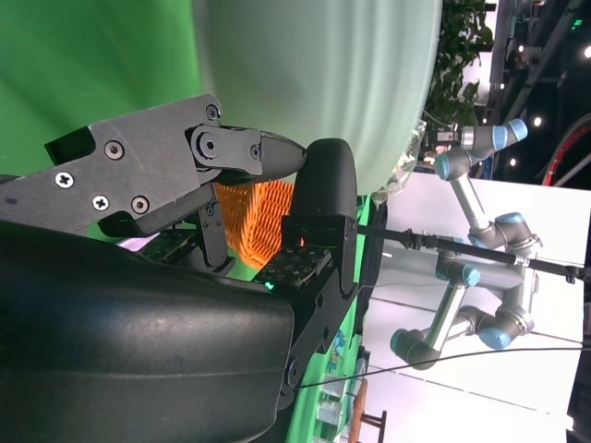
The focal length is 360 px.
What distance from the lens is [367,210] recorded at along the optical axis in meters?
1.045

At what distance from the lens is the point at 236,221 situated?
1.210ft

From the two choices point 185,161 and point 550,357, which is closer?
point 185,161

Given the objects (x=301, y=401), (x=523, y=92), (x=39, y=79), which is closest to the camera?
(x=39, y=79)

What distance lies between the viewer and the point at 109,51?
10.21 inches

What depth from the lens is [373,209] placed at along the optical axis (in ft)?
3.744

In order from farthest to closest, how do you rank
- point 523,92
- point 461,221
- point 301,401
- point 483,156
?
point 523,92, point 461,221, point 483,156, point 301,401

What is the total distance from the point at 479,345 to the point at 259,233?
1500mm

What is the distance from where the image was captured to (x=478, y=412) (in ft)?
5.288

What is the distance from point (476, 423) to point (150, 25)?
1929 mm

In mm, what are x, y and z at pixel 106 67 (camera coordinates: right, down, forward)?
(-141, -111, 258)

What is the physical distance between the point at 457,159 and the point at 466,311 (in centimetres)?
65.2

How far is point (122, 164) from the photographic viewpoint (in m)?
0.096

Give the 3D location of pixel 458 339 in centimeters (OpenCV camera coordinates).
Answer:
(70.3, 52.9, 158.1)

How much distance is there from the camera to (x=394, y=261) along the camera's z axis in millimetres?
1623

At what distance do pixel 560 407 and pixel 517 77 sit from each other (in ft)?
13.890

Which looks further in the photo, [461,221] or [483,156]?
[461,221]

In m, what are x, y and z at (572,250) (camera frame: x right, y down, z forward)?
(1.246, 0.139, 1.618)

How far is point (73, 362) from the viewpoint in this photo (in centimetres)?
6.2

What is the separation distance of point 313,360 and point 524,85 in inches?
195.62

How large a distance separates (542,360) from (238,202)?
5.926ft

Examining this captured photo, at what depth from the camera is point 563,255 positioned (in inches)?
63.84

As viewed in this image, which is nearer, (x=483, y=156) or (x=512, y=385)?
(x=483, y=156)
